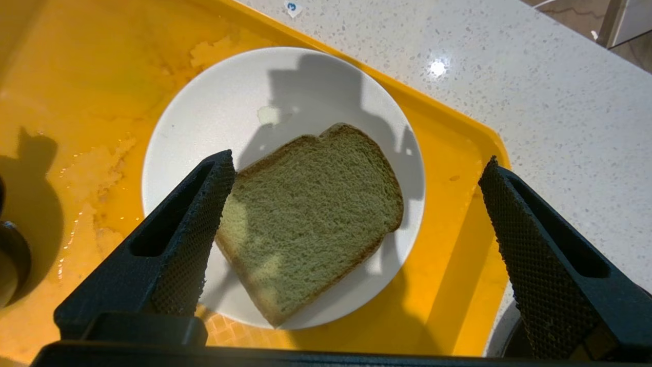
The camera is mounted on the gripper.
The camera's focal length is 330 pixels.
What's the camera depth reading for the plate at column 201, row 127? approx. 9.0in
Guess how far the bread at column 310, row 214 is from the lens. approx. 9.1in
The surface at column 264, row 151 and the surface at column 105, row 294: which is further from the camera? the surface at column 264, row 151
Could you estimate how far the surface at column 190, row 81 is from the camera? approx. 8.7in
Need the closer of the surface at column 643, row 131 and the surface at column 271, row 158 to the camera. the surface at column 271, row 158
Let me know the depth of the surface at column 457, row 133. approx. 10.8in
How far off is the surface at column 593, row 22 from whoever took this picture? approx. 53.1in
